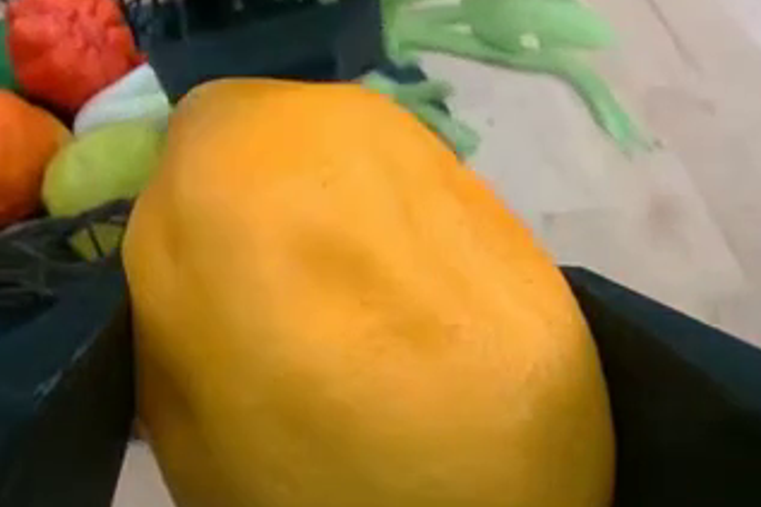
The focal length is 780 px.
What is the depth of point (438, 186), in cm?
9.2
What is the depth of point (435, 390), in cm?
7.6
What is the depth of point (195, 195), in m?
0.093
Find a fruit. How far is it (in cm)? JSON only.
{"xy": [541, 342], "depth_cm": 8.1}
